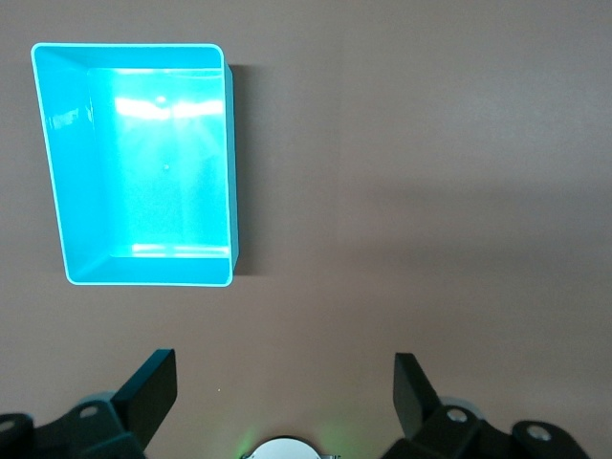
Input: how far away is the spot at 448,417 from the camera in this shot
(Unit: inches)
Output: 4.1 inches
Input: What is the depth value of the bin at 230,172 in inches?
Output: 21.1 inches
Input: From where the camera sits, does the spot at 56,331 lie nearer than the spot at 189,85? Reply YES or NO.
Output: NO
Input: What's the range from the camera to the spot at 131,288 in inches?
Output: 25.1 inches
